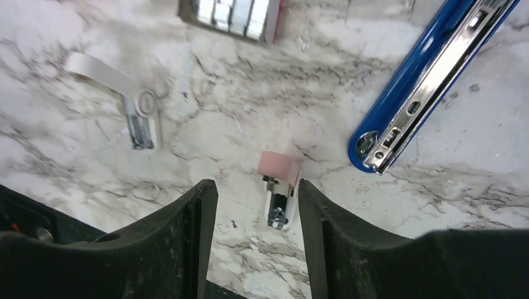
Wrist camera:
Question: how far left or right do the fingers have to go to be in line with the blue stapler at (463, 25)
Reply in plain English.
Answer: It's 11.4 cm to the right.

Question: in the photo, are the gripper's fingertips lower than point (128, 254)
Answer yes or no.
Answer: No.

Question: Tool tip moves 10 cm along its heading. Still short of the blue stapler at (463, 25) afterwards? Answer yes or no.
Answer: no

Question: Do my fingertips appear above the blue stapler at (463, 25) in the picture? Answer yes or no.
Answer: No.

